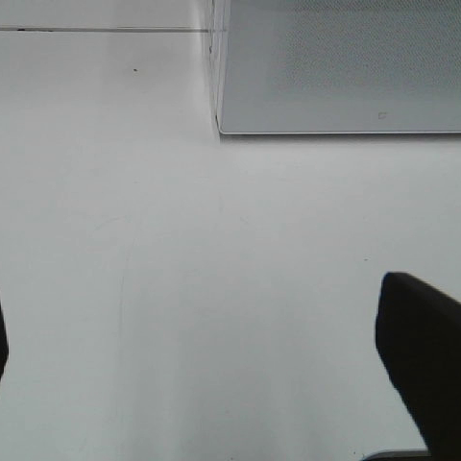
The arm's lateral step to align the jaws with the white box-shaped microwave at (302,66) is 4.5 inches right.
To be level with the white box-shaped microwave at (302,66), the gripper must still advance 15.2 inches.
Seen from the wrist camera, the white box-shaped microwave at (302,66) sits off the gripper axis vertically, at 1.5 inches up.
